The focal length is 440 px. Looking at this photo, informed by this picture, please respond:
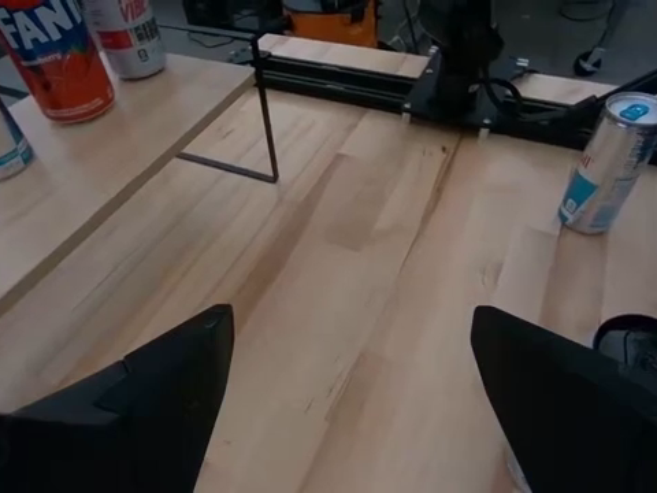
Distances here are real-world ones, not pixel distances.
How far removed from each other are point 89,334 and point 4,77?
3170mm

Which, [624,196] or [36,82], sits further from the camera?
[624,196]

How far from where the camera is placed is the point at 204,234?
50.0 cm

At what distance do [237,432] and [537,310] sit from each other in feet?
0.95

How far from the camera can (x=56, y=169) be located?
0.35 metres

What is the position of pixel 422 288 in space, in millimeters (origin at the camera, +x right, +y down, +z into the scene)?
(92, 41, 437)

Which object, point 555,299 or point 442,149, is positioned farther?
point 442,149

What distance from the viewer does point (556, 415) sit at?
76 millimetres

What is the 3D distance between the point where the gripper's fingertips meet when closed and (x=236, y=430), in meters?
0.28

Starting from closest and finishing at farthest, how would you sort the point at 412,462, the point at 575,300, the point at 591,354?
1. the point at 591,354
2. the point at 412,462
3. the point at 575,300

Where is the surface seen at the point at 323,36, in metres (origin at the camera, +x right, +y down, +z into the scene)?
(-0.024, -1.021, 2.154)

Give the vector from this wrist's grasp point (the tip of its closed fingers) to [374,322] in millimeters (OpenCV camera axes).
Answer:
(35, 51, 303)

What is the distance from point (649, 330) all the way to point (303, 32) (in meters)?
2.25

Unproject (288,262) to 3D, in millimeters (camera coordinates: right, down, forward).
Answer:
(-43, 17, 466)

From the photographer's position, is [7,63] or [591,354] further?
[7,63]

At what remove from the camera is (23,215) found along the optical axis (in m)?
0.31

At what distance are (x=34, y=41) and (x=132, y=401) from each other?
0.38 meters

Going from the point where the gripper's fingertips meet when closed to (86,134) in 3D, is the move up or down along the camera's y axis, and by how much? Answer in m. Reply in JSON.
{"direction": "up", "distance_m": 0.117}

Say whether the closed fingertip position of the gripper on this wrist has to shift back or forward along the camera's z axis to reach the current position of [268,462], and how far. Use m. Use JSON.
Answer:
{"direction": "forward", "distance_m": 0.222}

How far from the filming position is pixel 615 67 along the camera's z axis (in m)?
2.47

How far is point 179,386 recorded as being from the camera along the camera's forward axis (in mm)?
73

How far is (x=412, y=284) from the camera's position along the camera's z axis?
1.449 ft

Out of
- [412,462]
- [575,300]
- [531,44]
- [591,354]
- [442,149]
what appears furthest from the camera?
[531,44]

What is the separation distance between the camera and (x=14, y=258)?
283 mm

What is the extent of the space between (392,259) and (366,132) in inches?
9.29

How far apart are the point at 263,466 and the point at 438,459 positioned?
0.13 metres

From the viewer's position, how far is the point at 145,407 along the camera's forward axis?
62 millimetres
